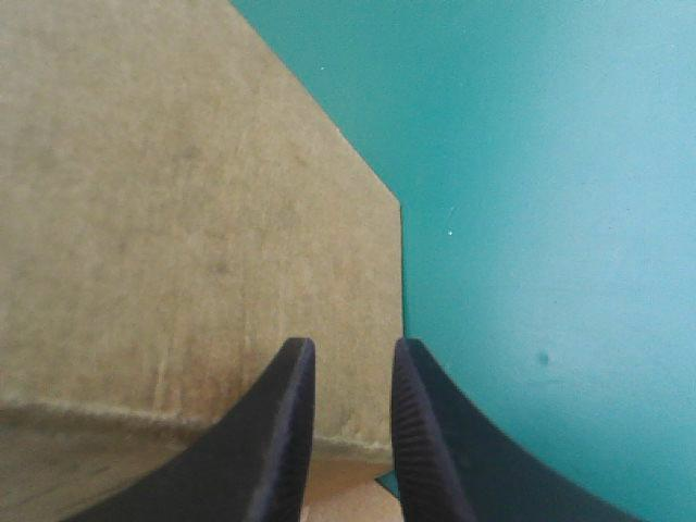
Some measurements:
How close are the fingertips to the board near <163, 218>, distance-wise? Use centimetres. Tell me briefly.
The board near <163, 218> sits 5 cm from the gripper's fingertips.

